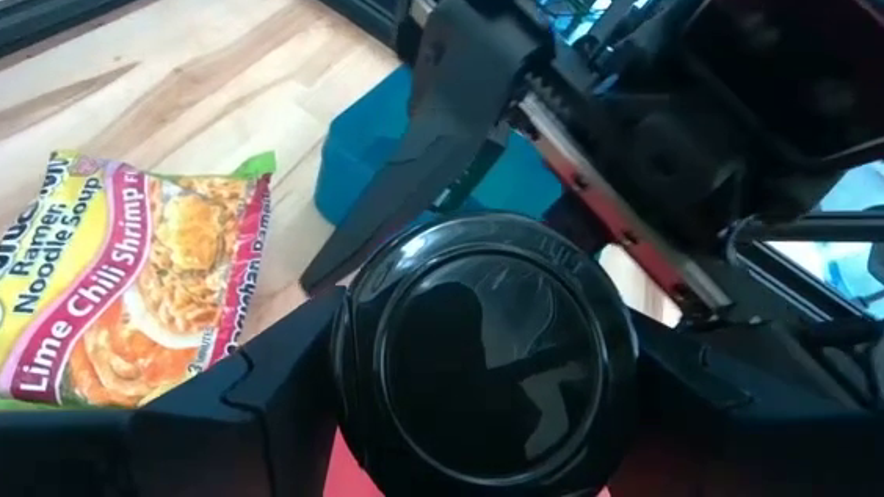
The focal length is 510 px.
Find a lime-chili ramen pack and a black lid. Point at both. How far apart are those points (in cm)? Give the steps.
Lime-chili ramen pack: pixel (113, 278), depth ≈ 21.7 cm
Black lid: pixel (474, 348), depth ≈ 7.1 cm
Offset across the image ≈ 13.8 cm
Depth offset = 21.7 - 7.1 = 14.6 cm
Distance = √(offset across the image² + depth offset²) = √(13.8² + 14.6²) = 20.1 cm
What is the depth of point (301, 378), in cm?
7.2
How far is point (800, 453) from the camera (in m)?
0.049
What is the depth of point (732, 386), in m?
0.064
